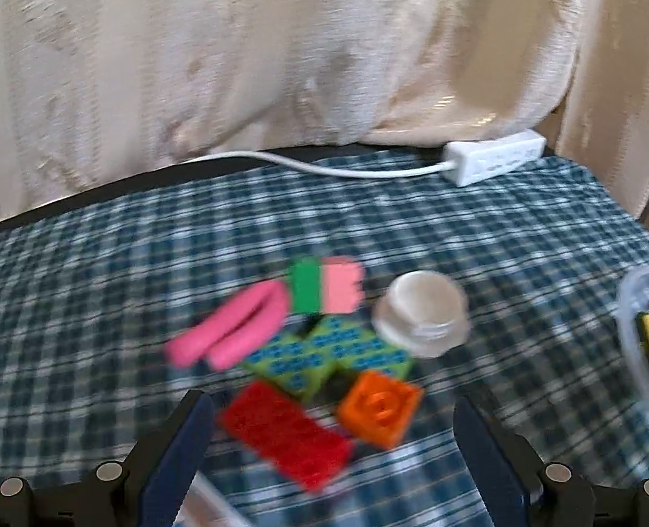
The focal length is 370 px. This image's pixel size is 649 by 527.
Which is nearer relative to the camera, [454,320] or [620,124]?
[454,320]

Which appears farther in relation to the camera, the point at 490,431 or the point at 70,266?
the point at 70,266

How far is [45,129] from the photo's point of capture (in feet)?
1.029

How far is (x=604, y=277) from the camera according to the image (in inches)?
11.10

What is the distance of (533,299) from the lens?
0.263m

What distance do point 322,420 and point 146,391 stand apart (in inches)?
4.31

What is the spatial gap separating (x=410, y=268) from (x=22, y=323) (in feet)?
1.077

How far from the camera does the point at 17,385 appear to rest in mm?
194

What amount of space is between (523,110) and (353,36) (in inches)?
7.61

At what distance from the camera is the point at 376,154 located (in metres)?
0.430

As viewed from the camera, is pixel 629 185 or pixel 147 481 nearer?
pixel 147 481

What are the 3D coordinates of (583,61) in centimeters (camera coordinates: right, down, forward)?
(38.7, -31.9, 40.5)

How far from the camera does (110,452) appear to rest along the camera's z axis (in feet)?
0.551

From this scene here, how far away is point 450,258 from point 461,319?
0.083 metres

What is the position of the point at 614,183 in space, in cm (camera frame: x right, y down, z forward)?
(48.6, -14.8, 48.2)

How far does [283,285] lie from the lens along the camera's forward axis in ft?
0.774

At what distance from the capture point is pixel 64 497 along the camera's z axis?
2.25 inches
